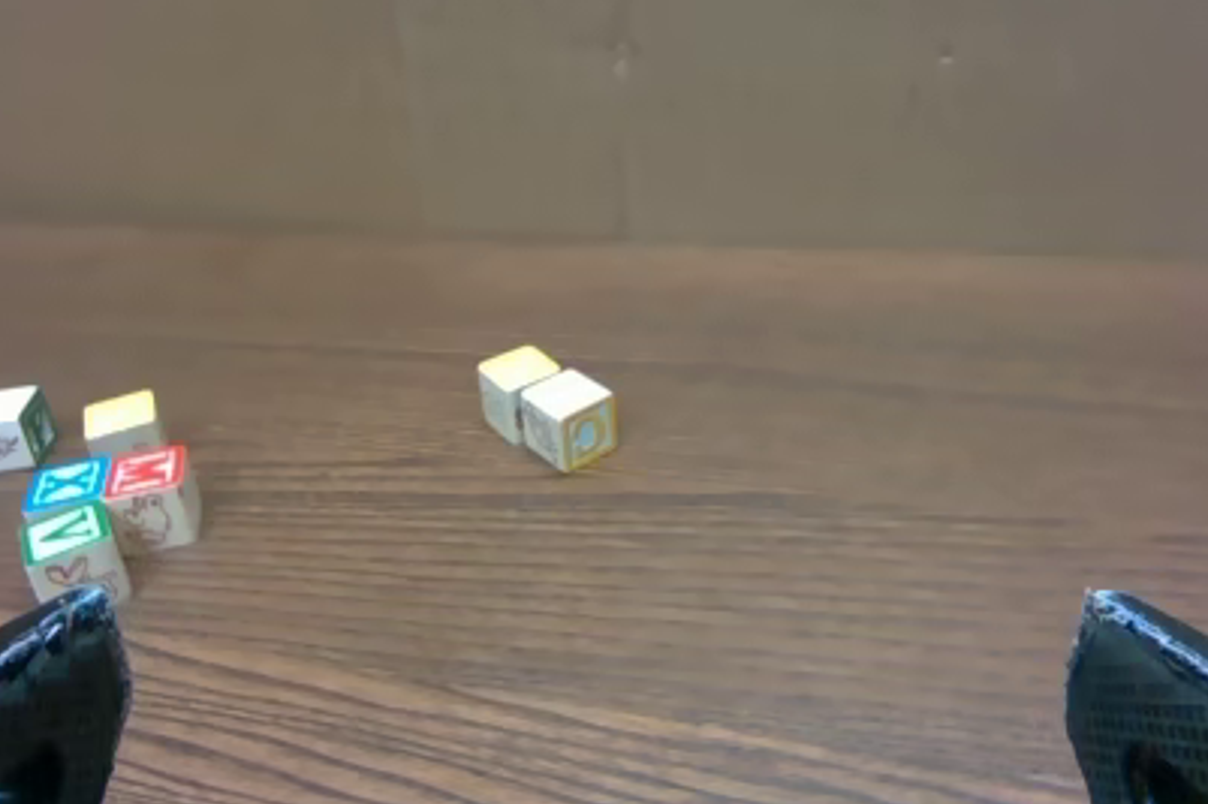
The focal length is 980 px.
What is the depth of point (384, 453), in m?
0.45
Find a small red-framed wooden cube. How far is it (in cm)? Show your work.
Position in the image: (155, 504)
Opposite edges: (142, 454), (161, 549)
Size in the image = √((161 − 142)² + (549 − 454)²) = 97 px
True size ≈ 3.9 cm
Depth = focal length × true size / size in the image = 980 × 3.9 / 97 = 39.4 cm
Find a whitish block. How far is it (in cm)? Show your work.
Position in the image: (570, 414)
Opposite edges: (525, 439), (613, 400)
Size in the image = √((613 − 525)² + (439 − 400)²) = 96 px
True size ≈ 4.4 cm
Depth = focal length × true size / size in the image = 980 × 4.4 / 96 = 44.9 cm
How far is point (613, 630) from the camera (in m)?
0.34
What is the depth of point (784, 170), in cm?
61.4
